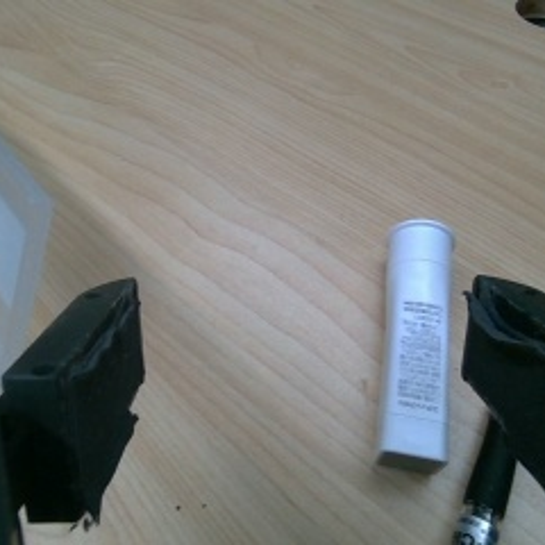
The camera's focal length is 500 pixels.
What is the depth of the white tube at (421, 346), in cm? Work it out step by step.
Real size: about 2.0 cm
Edges: (386, 346), (447, 347)
Apparent size = sqrt((447 - 386)^2 + (347 - 346)^2) = 61 px
Distance = focal length * real size / apparent size = 500 * 2.0 / 61 = 16.4 cm
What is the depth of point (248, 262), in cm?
21.2
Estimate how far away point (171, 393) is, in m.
0.179
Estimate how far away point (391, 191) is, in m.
0.234
